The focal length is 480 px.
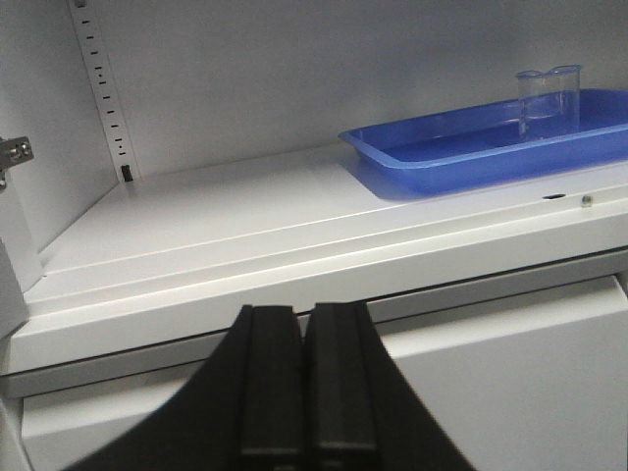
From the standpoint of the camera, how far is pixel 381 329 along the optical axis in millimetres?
329

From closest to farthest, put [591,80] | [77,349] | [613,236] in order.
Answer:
[77,349] < [613,236] < [591,80]

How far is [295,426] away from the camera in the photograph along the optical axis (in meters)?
0.07

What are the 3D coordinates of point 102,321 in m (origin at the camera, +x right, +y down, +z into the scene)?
(-0.121, 0.064, 0.296)

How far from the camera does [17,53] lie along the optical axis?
18.07 inches

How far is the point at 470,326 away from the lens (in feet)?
1.09

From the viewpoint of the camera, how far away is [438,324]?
332mm

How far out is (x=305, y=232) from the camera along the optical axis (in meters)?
0.37

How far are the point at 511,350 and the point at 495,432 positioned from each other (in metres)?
0.06

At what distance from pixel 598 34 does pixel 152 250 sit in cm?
74.4

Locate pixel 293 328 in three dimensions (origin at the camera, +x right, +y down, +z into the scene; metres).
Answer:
(-0.002, 0.024, 0.102)

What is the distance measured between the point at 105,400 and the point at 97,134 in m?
0.43

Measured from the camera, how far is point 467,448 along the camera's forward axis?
0.34m

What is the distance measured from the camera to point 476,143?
55.4 centimetres

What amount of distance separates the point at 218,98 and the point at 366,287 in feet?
1.53

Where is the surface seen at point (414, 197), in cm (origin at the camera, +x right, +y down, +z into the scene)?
(9.2, -1.4, 40.1)

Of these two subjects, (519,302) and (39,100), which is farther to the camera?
(39,100)

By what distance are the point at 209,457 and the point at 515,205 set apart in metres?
0.33

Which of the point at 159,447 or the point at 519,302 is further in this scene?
the point at 519,302

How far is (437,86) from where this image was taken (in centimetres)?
73.4

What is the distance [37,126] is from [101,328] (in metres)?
0.27

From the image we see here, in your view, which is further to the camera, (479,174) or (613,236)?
(479,174)

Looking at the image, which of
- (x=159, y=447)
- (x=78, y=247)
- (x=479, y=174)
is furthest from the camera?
(x=78, y=247)
